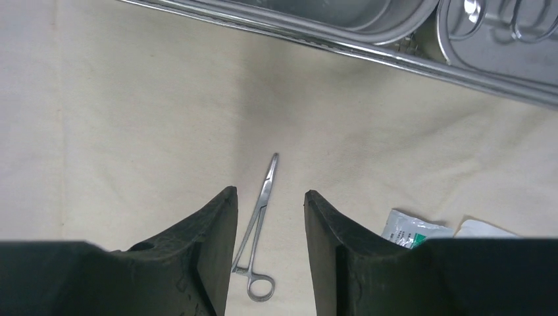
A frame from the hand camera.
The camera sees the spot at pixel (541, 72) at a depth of 17.6 centimetres.
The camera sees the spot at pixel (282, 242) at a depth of 23.2 centimetres.
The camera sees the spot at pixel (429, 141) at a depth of 19.7 centimetres.
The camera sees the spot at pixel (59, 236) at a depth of 24.0 centimetres.
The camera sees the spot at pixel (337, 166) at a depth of 20.6 centimetres.
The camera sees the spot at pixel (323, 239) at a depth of 8.8 centimetres.
